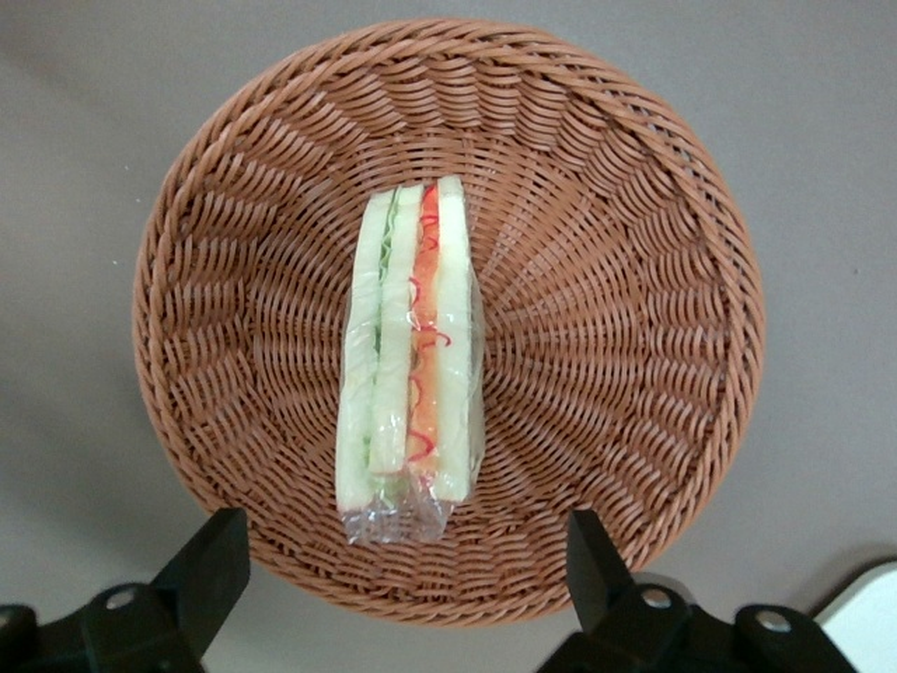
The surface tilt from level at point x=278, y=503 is 57 deg.
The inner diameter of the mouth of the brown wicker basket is 27.2 cm.
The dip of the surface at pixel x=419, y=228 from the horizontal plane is 48 deg.
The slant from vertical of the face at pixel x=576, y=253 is 84 deg.
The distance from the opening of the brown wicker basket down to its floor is 4.4 cm.
